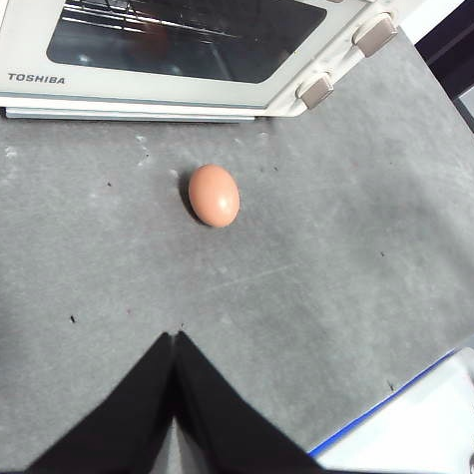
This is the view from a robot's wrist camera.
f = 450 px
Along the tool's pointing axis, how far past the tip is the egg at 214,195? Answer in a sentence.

To be level with the egg at 214,195, the gripper must still advance 10.9 in.

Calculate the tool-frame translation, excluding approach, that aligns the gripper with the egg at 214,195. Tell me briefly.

Go 1.3 in right and 1.4 in down.

